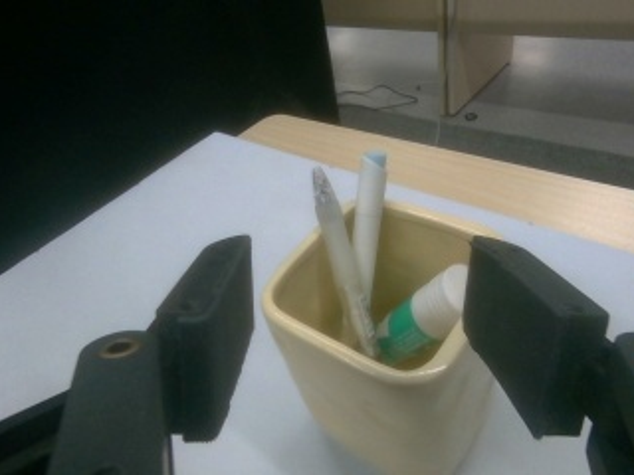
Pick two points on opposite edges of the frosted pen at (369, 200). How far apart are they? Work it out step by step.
True span ≈ 5.8 cm
Opposite edges: (360, 276), (376, 151)
Apparent span = sqrt((376 - 360)^2 + (276 - 151)^2) = 126 px
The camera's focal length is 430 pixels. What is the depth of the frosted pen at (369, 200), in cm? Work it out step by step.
Depth = focal length * true span / apparent span = 430 * 5.8 / 126 = 19.8 cm
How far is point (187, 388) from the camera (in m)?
0.072
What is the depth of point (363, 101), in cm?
197.6
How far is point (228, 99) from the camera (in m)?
1.169
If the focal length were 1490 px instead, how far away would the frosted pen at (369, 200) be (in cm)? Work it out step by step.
Depth = focal length * true span / apparent span = 1490 * 5.8 / 126 = 68.6 cm
